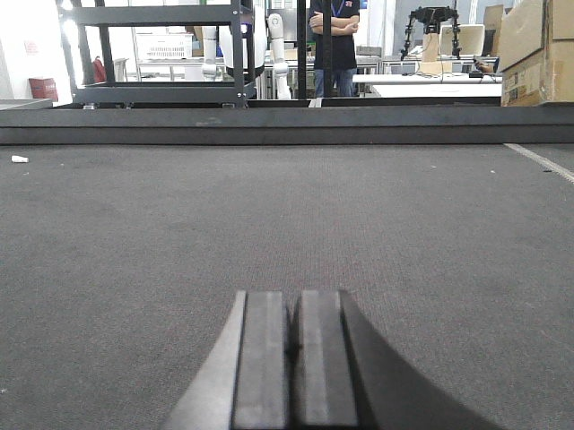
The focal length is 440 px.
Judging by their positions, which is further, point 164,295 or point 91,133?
point 91,133

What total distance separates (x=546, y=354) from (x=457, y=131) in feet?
2.310

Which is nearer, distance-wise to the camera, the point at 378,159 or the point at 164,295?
the point at 164,295

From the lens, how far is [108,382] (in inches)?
12.54

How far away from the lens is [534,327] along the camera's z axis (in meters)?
0.367

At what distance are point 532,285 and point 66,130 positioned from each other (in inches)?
39.64

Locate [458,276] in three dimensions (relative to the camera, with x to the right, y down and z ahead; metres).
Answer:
(0.172, 0.076, 0.447)

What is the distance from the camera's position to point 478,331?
36.5 centimetres

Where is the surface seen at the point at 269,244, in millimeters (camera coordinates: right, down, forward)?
(-20, 52, 526)

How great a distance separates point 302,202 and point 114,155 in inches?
19.47

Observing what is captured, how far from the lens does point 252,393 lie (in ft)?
0.254

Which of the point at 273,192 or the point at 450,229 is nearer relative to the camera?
the point at 450,229

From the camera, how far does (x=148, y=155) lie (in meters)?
0.944

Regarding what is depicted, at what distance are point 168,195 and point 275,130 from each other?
37.5cm

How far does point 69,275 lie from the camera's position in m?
0.468

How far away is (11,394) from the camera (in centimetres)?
30.9

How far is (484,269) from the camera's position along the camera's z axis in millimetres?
459
